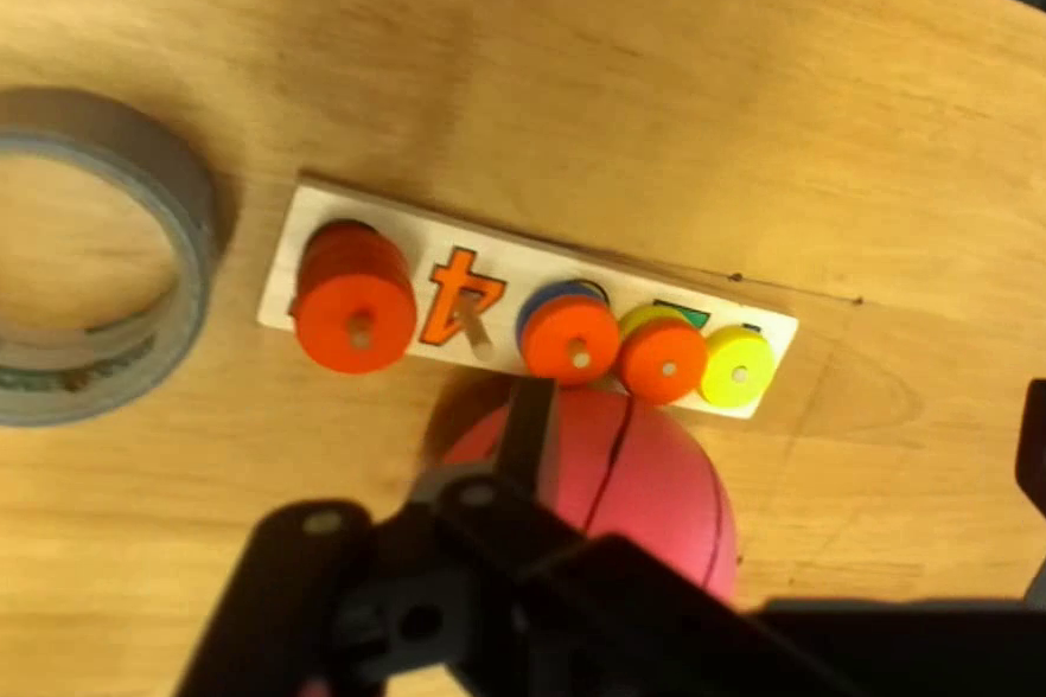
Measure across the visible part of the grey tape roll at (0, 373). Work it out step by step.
Real size ≈ 9.7 cm
Edge pixels: (42, 89), (42, 424)
Size in pixels = 424 − 89 = 335 px
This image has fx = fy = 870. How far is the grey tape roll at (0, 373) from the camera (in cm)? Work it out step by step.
Depth = focal length × real size / size in pixels = 870 × 9.7 / 335 = 25.2 cm
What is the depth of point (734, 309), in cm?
36.7
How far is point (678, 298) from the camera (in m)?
0.355
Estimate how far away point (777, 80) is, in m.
0.340
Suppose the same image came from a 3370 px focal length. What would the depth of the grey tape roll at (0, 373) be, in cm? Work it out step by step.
Depth = focal length × real size / size in pixels = 3370 × 9.7 / 335 = 97.6 cm
